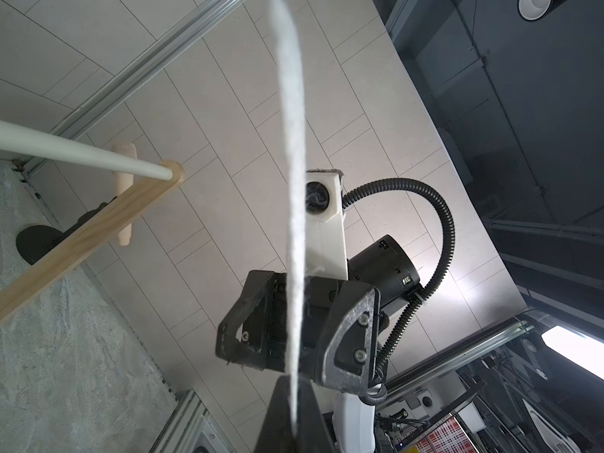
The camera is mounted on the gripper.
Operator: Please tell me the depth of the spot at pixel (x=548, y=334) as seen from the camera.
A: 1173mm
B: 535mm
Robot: B
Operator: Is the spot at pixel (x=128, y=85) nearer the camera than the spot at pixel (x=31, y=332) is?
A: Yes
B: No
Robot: B
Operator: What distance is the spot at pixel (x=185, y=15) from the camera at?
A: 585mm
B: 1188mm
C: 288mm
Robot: A
